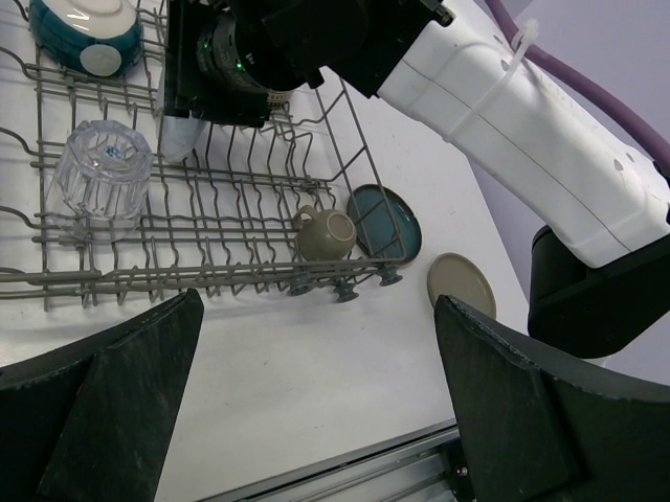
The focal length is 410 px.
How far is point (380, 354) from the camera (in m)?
0.533
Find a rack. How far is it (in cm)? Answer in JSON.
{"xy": [215, 232], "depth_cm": 48.0}
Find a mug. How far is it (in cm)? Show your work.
Position in the image: (327, 235)
Opposite edges: (298, 233), (356, 233)
Size in the image = 356 - 298 = 58 px
Actual size ≈ 7.2 cm
Depth = focal length × actual size / size in the image = 410 × 7.2 / 58 = 50.9 cm
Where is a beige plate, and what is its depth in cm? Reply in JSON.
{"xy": [454, 276], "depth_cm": 67.4}
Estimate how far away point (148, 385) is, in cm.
10.9
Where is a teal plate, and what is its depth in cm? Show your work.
Position in the image: (378, 235)
Opposite edges: (371, 184), (397, 258)
Size in the image = √((397 - 371)² + (258 - 184)²) = 78 px
Actual size ≈ 12.9 cm
Depth = focal length × actual size / size in the image = 410 × 12.9 / 78 = 67.8 cm
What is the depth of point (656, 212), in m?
0.228
